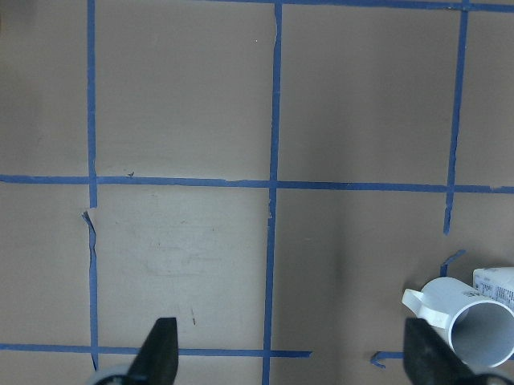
lateral correction for the cup at pixel column 475, row 324: right: 27.0 cm
